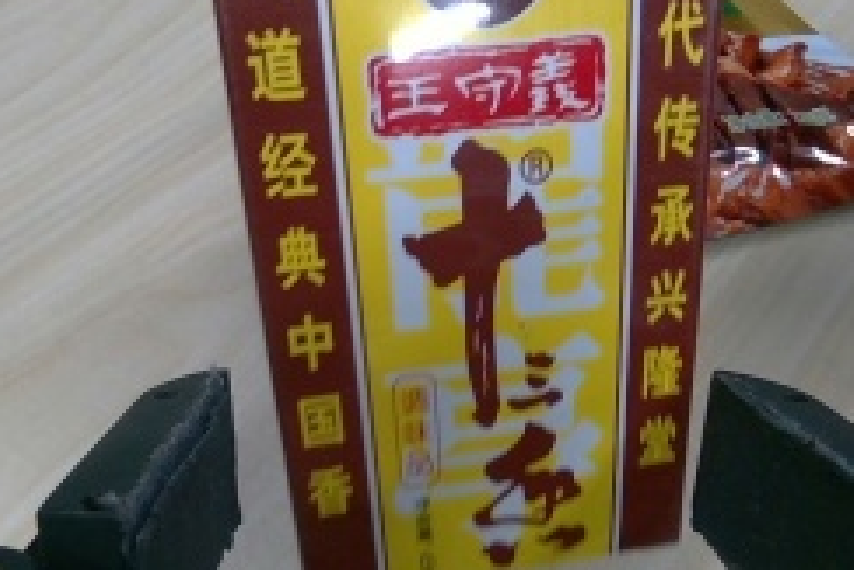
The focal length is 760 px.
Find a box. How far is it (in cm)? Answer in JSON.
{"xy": [467, 92], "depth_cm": 10.0}
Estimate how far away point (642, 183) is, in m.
0.106
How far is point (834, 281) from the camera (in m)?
0.213
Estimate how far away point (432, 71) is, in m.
0.098
